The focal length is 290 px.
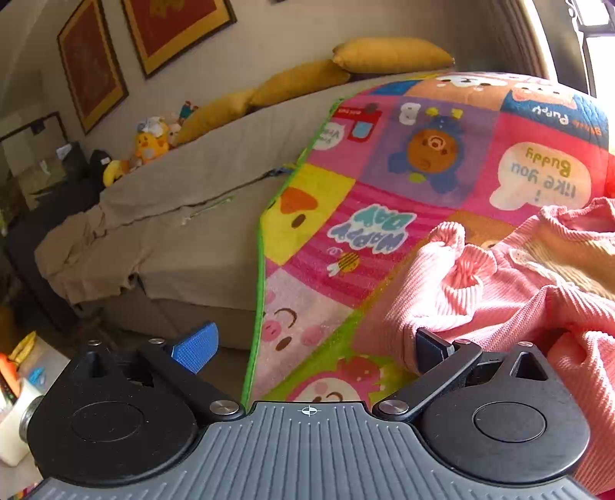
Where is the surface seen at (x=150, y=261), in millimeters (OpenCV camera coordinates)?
(-522, 22, 861)

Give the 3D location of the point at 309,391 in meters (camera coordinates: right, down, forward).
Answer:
(0.002, 0.117, 0.227)

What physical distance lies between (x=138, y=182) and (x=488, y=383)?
1747 mm

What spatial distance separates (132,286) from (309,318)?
31.64 inches

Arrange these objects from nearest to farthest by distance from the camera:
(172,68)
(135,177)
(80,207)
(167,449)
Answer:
(167,449) < (172,68) < (135,177) < (80,207)

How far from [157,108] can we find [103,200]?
75.7cm

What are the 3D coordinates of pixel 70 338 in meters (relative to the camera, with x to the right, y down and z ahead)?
(-1.404, 0.494, 1.216)

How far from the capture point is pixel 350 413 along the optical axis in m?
0.060

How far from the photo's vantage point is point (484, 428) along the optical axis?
46 millimetres

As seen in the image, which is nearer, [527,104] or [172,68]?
[527,104]

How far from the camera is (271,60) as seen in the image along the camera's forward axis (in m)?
1.097

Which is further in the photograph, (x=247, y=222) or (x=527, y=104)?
(x=247, y=222)

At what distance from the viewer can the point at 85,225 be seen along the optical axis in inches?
60.01

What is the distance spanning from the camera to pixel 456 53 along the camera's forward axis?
84.2cm

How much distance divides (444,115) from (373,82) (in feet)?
1.941

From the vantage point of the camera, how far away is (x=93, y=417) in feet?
0.150

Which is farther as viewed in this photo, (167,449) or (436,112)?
(436,112)

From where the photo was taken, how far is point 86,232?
150.3 centimetres

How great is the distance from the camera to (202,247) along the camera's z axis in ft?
2.568

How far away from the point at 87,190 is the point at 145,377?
91.13 inches

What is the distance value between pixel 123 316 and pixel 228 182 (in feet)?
2.525

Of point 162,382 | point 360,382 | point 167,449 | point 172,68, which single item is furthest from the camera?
point 172,68

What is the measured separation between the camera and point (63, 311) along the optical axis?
129.2 centimetres
